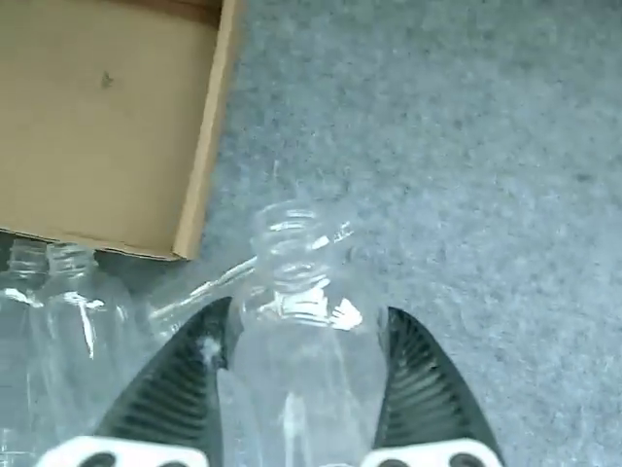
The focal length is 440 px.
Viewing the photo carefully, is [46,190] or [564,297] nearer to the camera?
[46,190]

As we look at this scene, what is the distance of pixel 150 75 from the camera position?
250mm

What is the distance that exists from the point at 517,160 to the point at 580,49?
89 mm

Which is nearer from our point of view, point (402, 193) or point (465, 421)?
point (465, 421)

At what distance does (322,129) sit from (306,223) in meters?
0.057

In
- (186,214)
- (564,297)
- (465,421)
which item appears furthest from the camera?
(564,297)

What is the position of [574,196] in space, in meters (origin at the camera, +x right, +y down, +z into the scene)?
(0.155, -0.023, 0.270)

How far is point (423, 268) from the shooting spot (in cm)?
25.5

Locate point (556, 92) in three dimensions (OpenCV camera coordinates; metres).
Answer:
(0.148, -0.089, 0.277)

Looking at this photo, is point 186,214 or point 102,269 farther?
point 102,269

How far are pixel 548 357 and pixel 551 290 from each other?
0.039m

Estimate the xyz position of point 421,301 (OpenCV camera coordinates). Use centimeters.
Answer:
(5.7, 3.9, 25.3)

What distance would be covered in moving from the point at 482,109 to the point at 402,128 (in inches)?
2.06

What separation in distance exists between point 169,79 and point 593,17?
0.273m

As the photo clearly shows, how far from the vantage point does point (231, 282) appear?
24.3 cm

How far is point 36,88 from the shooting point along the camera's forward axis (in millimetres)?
243

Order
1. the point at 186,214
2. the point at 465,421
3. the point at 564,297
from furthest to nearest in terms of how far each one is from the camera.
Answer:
the point at 564,297, the point at 186,214, the point at 465,421

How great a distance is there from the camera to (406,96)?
0.875 feet

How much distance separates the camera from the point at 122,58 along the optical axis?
0.250 m

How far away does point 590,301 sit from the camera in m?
0.264

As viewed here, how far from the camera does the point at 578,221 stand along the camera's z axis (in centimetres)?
26.9

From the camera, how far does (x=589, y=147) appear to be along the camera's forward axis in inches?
10.84
